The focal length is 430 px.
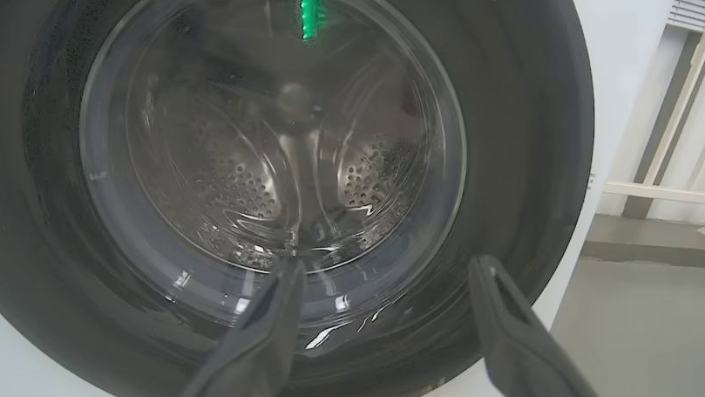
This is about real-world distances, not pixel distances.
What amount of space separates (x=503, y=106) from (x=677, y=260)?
144.9 cm

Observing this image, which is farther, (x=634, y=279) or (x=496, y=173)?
(x=634, y=279)

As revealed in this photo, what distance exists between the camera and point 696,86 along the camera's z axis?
1244 mm

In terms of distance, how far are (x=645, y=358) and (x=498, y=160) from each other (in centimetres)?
89.4

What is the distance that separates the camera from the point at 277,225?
0.411 m

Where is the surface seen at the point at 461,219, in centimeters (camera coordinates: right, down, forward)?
(9.2, 1.8, 35.4)

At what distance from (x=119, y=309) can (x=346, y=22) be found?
0.284 m

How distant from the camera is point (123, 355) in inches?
14.04

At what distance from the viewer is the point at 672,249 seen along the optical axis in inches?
52.32

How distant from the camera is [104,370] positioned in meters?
0.359

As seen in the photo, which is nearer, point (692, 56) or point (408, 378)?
point (408, 378)

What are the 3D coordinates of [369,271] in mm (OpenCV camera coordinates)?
(18, 71, 411)

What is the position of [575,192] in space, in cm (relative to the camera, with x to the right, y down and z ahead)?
(17.7, -0.5, 32.3)

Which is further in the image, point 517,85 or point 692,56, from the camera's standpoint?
point 692,56

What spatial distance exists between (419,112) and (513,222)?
12.0 cm

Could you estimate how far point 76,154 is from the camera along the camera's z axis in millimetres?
318

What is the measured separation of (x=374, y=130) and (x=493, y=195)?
0.112 m

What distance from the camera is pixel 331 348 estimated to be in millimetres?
386

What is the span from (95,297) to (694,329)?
1.289m

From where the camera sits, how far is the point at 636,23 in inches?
12.70

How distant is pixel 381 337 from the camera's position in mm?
384
